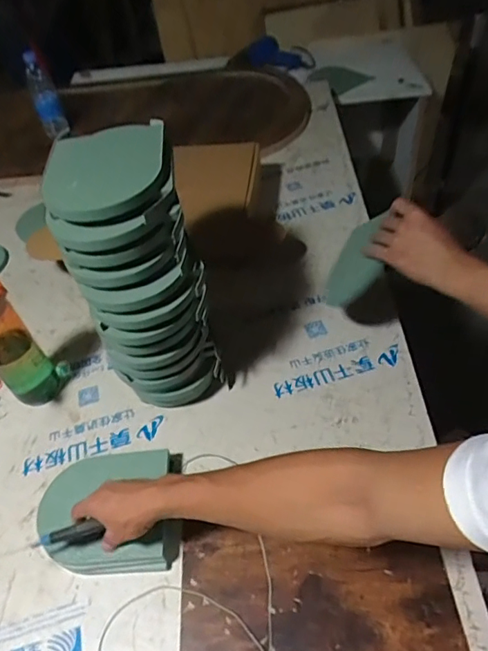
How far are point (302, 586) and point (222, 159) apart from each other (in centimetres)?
80.7

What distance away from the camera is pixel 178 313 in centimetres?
63.2

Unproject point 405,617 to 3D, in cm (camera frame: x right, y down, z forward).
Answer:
(18.4, 33.4, 57.2)

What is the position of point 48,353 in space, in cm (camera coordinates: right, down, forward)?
(-35.0, 5.0, 89.5)

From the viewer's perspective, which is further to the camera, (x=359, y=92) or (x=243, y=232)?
(x=359, y=92)

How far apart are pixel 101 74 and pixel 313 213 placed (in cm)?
108.7

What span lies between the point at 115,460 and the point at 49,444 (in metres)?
0.143

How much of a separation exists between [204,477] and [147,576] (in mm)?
214

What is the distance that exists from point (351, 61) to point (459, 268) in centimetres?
158.6

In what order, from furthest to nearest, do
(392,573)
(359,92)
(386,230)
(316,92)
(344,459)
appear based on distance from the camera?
(359,92) > (316,92) > (386,230) > (392,573) > (344,459)

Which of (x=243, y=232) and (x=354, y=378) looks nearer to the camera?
(x=354, y=378)

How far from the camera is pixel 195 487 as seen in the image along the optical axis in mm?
518

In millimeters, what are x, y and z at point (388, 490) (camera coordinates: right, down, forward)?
(104, 119, 362)

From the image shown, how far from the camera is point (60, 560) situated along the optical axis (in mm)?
638

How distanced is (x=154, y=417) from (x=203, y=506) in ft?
1.004

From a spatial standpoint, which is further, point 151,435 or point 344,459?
point 151,435

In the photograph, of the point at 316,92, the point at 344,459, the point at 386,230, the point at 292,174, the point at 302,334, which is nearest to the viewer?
the point at 344,459

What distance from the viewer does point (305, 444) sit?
733 mm

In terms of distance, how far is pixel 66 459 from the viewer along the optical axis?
0.765 m

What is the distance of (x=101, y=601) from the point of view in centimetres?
62.6

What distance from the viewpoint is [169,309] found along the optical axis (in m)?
0.623

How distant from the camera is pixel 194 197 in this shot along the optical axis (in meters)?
1.155

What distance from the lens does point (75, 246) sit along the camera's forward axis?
0.568 meters
